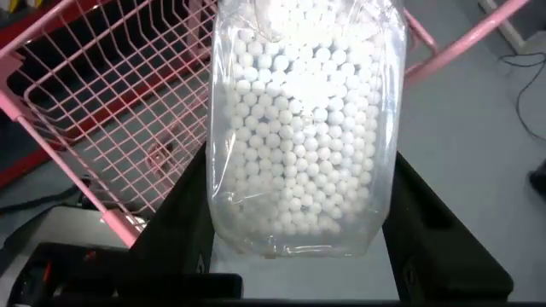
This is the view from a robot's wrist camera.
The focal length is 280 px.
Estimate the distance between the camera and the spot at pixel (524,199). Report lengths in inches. Estimated at 48.9 inches.
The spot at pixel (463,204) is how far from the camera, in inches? I'd say 46.8 inches.
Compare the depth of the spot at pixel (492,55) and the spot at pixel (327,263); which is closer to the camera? It's the spot at pixel (327,263).
